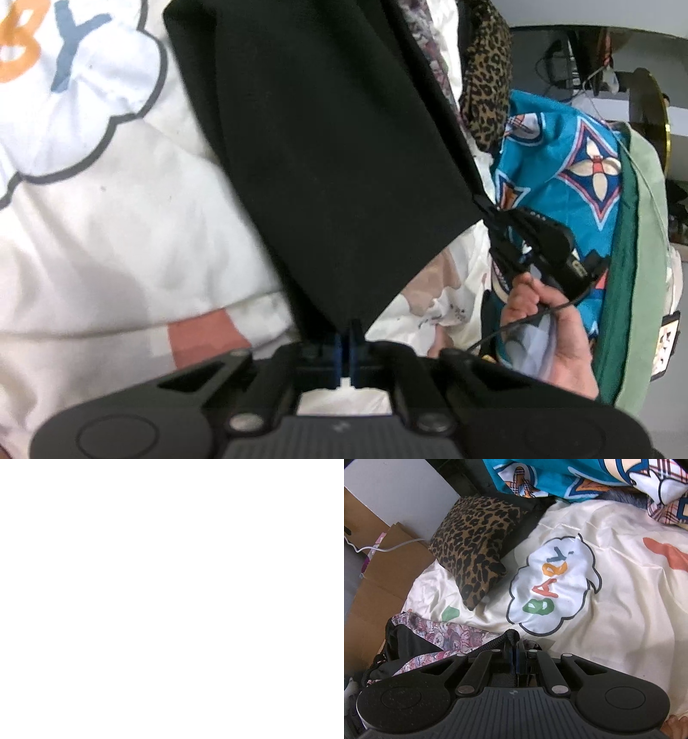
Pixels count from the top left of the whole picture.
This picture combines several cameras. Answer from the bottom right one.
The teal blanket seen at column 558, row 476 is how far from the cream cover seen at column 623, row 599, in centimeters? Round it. ~29 cm
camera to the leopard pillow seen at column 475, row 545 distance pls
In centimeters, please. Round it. ~26 cm
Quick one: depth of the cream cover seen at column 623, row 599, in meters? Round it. ~0.15 m
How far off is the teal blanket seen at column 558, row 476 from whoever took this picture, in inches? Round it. ~10 in
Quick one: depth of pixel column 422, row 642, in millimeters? ~303 mm
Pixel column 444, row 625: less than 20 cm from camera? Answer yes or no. No
